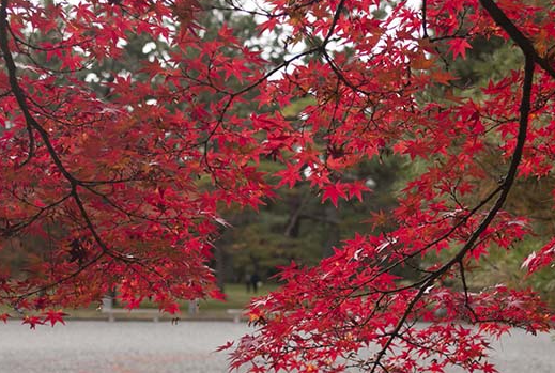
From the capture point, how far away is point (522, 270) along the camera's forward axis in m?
5.66

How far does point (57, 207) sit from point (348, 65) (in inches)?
45.7

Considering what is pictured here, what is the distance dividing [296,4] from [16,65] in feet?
3.34

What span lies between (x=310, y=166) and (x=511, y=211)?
104 inches

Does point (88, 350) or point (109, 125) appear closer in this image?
point (109, 125)

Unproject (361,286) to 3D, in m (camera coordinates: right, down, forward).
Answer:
(0.28, 0.34, 3.05)

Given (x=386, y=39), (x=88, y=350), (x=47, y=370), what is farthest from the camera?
(x=88, y=350)

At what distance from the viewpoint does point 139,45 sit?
25277 millimetres

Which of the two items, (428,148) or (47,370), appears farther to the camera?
(47,370)

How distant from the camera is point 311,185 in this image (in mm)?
3548

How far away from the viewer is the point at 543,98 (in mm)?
3044

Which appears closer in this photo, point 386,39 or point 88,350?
point 386,39

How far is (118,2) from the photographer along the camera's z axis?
3264 mm

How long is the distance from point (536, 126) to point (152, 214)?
175cm

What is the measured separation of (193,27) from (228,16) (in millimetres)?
19931

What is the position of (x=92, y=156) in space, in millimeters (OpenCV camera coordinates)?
(-636, -102, 3219)

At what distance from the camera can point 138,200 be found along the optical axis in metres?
3.29

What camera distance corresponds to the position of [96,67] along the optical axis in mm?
23943

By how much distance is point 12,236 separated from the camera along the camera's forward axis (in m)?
3.32

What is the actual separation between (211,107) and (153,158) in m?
0.28

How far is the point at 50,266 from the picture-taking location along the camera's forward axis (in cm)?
328

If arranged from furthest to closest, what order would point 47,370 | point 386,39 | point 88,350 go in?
point 88,350
point 47,370
point 386,39

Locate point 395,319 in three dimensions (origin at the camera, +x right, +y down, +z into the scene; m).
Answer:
(0.40, 0.45, 3.04)
